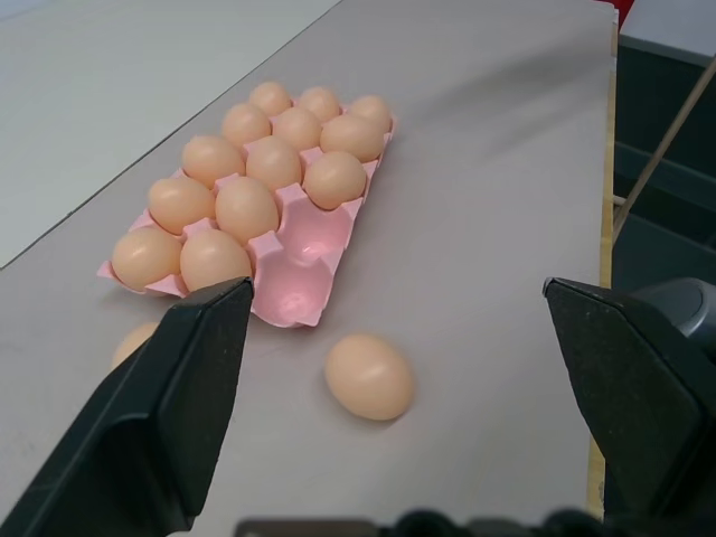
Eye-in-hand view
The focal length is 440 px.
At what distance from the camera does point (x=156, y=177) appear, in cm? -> Around 35.2 centimetres.
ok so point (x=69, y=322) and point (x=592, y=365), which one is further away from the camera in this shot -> Point (x=69, y=322) is deeper.
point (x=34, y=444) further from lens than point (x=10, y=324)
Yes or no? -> no
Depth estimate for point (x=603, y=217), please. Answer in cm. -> Roughly 33.1 centimetres from the viewpoint.
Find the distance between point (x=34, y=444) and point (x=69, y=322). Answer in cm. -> I'd say 7.2 centimetres.
